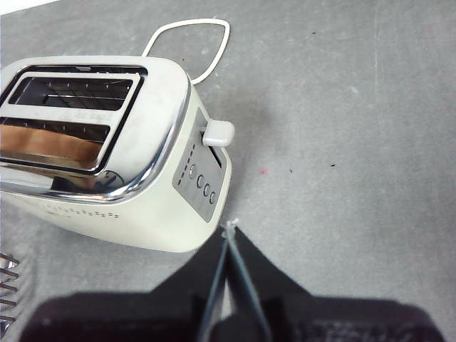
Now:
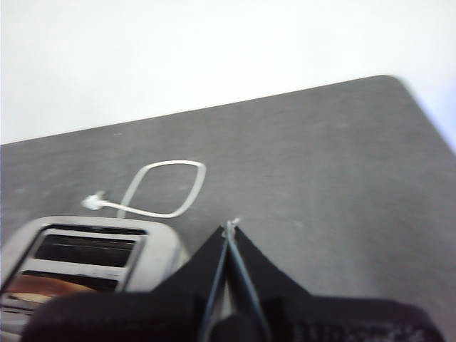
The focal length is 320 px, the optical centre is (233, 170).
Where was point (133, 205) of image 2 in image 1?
hidden
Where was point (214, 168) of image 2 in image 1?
[243, 27]
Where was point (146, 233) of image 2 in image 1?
[146, 71]
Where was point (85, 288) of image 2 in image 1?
[74, 139]
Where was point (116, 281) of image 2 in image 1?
[107, 126]
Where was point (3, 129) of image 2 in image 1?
out of view
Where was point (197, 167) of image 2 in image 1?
[221, 27]
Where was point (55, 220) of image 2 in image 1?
[36, 61]
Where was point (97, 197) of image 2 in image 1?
hidden
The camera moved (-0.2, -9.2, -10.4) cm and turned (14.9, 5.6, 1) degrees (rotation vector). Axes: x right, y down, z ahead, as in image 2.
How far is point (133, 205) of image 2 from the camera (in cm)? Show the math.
Match in image 1: hidden, so can't triangulate
Estimated depth ≈ 68.0 cm
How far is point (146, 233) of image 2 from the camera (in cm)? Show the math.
Match in image 1: (146, 71)
Lens distortion: small
Corrected for the turn = (146, 71) rotated by (-14.9, -5.6, -1) degrees = (115, 157)
Shift in y = 157 - 233 = -76 px
Pixels from centre = 157 - 170 = -13 px
Depth = (focal length · move down - pixels from centre · move ahead) / shift = (320 · (-9.2) - (-13) · (-10.4)) / (-76) = (-2944 - 135.2) / (-76) = -3079.2 / (-76) = 40.5 cm
